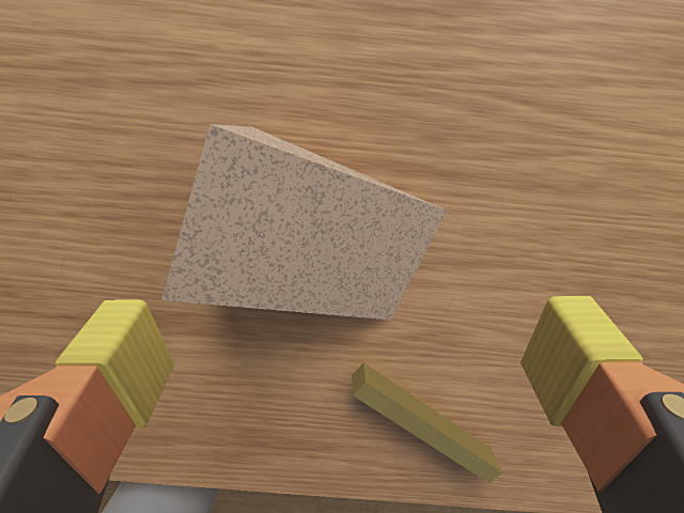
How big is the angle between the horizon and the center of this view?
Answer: 71°
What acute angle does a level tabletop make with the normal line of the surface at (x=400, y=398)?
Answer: 1°
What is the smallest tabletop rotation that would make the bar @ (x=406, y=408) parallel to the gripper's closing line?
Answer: 39°
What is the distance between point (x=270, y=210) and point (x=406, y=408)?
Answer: 16.0cm
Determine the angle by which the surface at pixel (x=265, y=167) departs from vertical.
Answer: 62°
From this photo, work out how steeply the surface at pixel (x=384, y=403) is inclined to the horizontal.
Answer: 1°
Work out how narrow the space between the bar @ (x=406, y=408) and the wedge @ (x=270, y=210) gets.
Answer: 3.7cm
